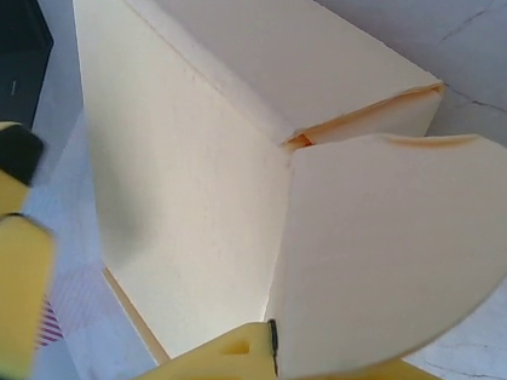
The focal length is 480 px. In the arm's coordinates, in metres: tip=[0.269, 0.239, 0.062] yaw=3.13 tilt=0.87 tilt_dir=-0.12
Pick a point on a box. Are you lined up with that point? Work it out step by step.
Box: at (195, 120)
Spot straight below the gripper: (438, 252)
Gap right in the image ≈ -0.028 m
Gap up in the image ≈ 0.040 m
Image right, in the arm's axes = (cos(yaw), sin(yaw)) = (cos(3.13), sin(3.13)) = (-1.000, 0.012)
Image up, in the arm's axes = (-sin(yaw), cos(yaw)) = (-0.012, -1.000)
Move = gap right × image right + gap up × image up = -0.028 × (-1.000, 0.012) + 0.040 × (-0.012, -1.000) = (0.028, -0.040) m
New position = tip + move = (0.269, 0.239) + (0.028, -0.040) = (0.297, 0.199) m
Length of the move = √(0.028² + (-0.040)²) = 0.049 m
Lined up (within 0.02 m)? 0.049 ≥ 0.02, so no
